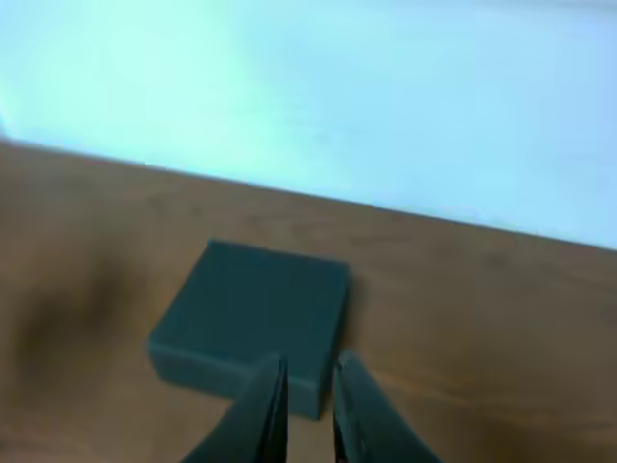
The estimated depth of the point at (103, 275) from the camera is 67 centimeters.
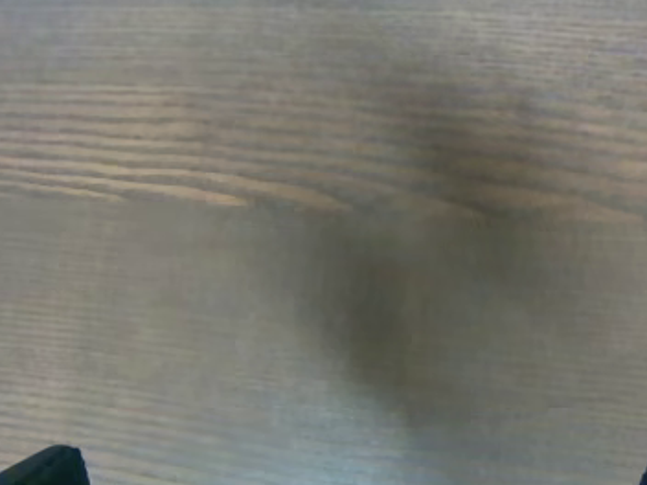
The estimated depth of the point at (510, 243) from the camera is 32 centimeters.
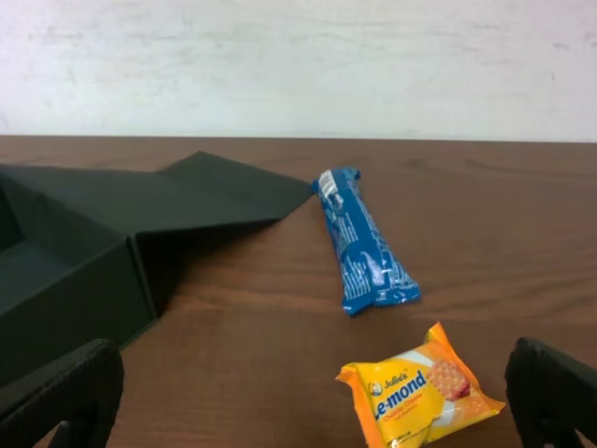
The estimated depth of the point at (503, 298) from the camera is 32 centimeters.
